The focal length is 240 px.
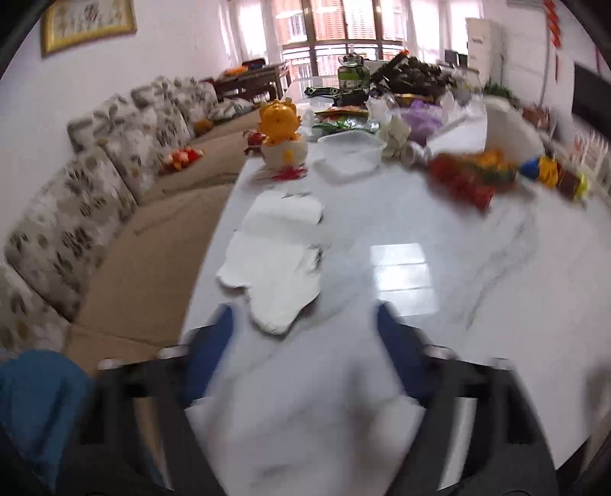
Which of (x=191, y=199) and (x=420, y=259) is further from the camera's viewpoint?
(x=191, y=199)

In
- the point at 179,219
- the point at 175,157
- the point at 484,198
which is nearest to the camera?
the point at 484,198

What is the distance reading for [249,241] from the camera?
219 mm

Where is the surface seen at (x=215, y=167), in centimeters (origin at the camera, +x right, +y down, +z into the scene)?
(-48.4, -43.7, 113.2)

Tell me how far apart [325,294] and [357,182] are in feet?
0.501

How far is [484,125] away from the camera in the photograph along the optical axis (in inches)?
8.28

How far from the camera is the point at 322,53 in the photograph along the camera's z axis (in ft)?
10.071

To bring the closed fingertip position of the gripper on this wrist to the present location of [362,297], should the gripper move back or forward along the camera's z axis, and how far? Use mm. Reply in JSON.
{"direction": "forward", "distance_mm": 35}

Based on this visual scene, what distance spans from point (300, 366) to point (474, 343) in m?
0.124

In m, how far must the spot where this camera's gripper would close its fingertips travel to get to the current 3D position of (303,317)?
0.033

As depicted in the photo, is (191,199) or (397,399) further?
(191,199)

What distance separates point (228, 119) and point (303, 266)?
208.7cm

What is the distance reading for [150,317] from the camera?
57.8cm

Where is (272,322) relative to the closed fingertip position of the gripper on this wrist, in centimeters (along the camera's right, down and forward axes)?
(-2.4, 1.8, 3.0)

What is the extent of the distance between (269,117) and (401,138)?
0.172 metres

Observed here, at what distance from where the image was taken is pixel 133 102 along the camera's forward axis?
3.484 ft

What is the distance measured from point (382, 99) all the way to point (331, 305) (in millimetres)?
503

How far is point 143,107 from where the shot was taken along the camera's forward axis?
1130mm

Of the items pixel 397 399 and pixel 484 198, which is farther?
pixel 484 198

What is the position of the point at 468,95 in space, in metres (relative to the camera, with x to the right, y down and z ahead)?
(0.519, -0.493, 0.492)

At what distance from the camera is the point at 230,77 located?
7.316ft

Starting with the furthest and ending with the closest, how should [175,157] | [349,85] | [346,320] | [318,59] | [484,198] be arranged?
[318,59], [175,157], [349,85], [484,198], [346,320]

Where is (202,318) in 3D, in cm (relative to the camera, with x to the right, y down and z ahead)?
(-8.2, 5.5, 16.7)

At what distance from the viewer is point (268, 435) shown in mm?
106

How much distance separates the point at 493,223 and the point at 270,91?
9.873 feet

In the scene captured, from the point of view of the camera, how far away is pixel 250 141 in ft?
1.145

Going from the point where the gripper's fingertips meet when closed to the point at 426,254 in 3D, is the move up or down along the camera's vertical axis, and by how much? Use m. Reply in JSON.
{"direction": "up", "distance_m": 0.031}
